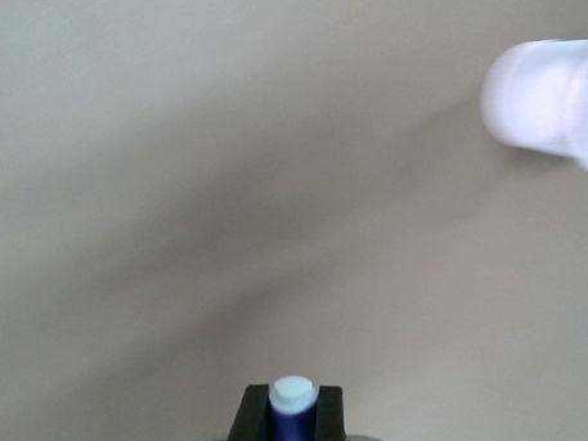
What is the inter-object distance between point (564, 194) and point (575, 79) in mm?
159

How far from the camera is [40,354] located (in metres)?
0.356

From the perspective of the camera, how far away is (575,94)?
287 millimetres

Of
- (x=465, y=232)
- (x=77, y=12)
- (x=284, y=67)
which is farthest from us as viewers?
(x=465, y=232)

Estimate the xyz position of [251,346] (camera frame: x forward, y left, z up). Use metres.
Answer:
(0.392, 0.033, -0.099)

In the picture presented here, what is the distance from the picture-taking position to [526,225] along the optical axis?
42.0 cm

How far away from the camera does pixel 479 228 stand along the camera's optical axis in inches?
16.12

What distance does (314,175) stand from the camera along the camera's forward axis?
1.196 feet

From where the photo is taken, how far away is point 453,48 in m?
0.361

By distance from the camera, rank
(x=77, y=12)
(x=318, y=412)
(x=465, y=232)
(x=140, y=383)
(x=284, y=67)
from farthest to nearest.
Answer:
1. (x=465, y=232)
2. (x=140, y=383)
3. (x=284, y=67)
4. (x=77, y=12)
5. (x=318, y=412)

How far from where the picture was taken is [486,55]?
0.369 m

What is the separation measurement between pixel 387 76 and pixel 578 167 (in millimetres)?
196

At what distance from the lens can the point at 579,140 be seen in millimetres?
302

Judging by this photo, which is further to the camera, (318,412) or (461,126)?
(461,126)

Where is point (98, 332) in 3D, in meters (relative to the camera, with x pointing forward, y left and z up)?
(0.361, 0.139, -0.080)

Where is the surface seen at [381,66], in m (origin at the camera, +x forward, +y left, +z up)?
(0.353, -0.063, 0.110)

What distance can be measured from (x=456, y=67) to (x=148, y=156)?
0.230 m

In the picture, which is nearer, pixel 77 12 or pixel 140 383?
pixel 77 12

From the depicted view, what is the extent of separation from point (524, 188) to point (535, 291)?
0.102m

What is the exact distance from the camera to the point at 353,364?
16.47 inches

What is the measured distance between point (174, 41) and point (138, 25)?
0.075 ft

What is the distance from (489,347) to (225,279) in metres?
0.254

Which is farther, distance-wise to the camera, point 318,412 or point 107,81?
point 107,81
